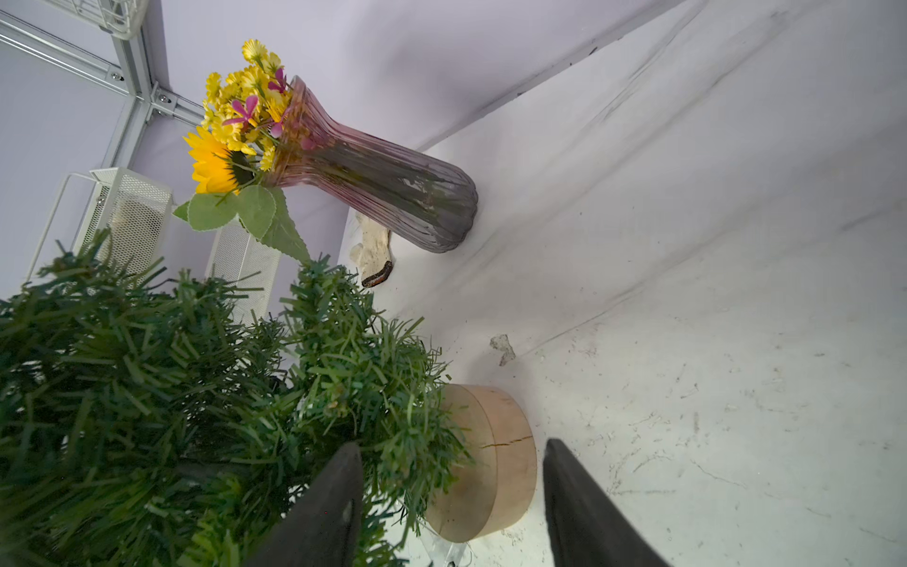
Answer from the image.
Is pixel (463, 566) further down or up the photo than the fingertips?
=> Down.
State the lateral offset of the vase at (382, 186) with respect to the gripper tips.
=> Left 7.1 cm.
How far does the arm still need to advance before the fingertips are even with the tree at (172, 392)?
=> 4.2 cm.
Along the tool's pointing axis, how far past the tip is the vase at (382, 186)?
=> 26.9 cm.
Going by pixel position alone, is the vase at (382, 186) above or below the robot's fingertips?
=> Above.
